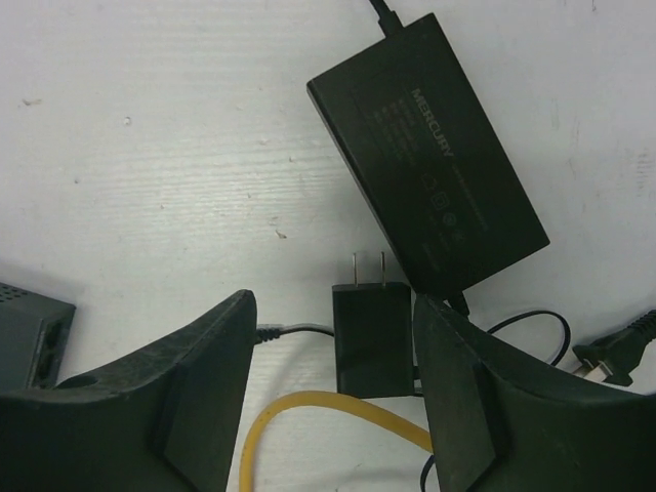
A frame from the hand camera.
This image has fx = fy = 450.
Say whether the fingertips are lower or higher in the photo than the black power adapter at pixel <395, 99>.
lower
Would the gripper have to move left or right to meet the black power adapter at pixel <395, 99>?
right
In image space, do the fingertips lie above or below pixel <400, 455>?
above
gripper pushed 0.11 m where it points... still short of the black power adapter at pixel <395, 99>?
no
